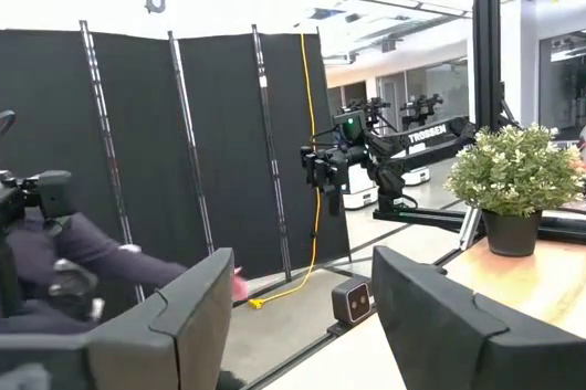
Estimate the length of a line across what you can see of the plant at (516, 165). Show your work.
Physical size ≈ 13.9 cm
Edges: (516, 127), (516, 214)
Apparent size = 214 - 127 = 87 px
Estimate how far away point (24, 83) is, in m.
1.644
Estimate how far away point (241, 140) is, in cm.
236.5
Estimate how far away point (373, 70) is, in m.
4.310
